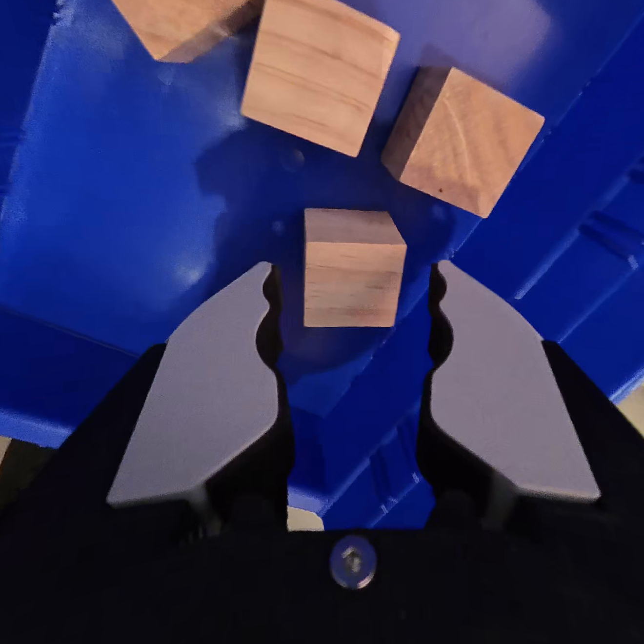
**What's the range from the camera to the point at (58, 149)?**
About 15.9 cm

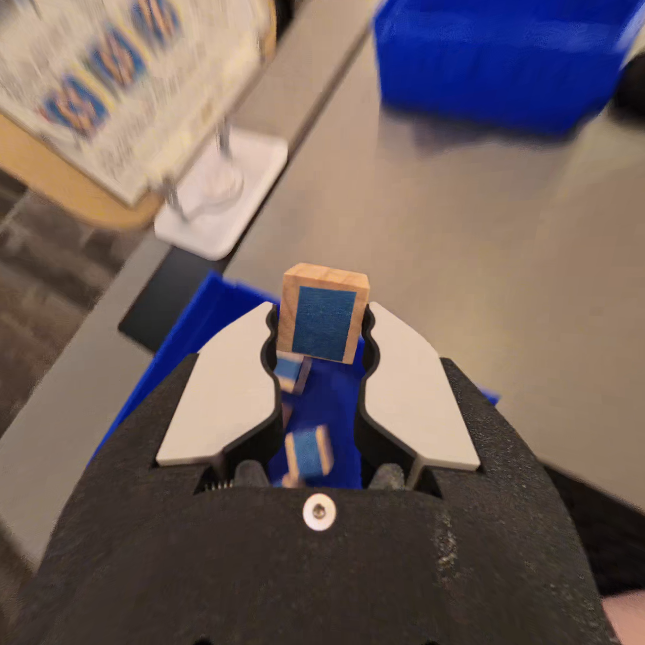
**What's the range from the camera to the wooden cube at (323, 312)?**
About 12.3 cm

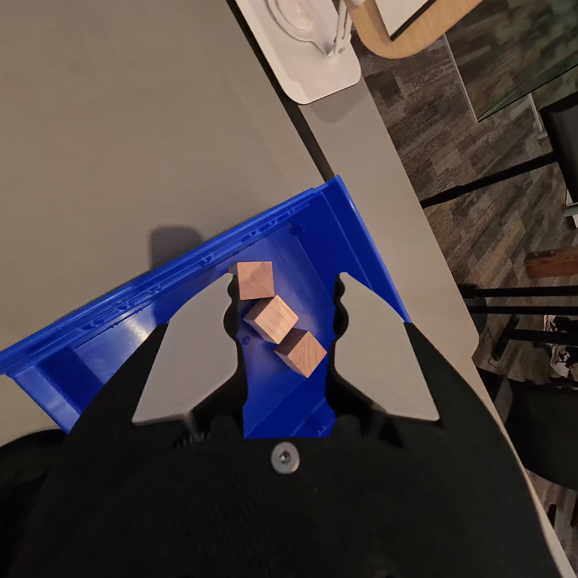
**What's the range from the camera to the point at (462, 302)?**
About 50.4 cm

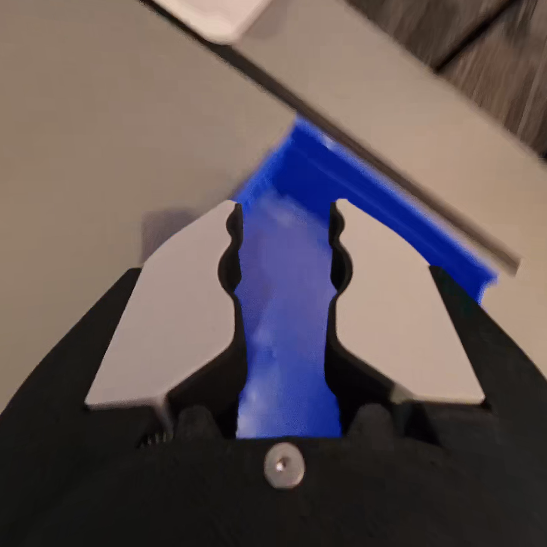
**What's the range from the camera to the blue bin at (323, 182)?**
About 29.7 cm

